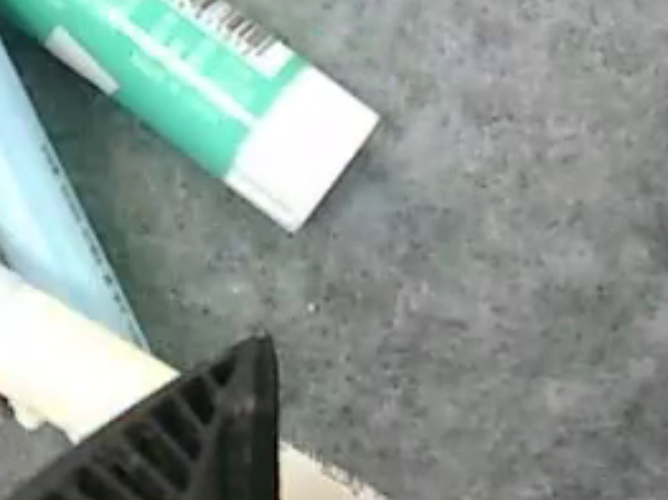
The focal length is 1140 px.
Judging by eye, the point at (402,326) is 6.3 inches from the camera.
Judging by eye, the point at (138,52) is 5.8 inches from the camera.
Judging by eye, the point at (567,252) is 6.5 inches from the camera.
Judging by eye, the point at (557,359) is 6.4 inches from the camera.
Judging by eye, the point at (476,199) is 6.5 inches from the camera.
Judging by eye, the point at (483,442) is 6.2 inches from the camera.
The camera is separated from the point at (481,102) by 6.7 inches.
The 3D distance between the point at (481,102) and the point at (557,359) comes to 1.6 inches.
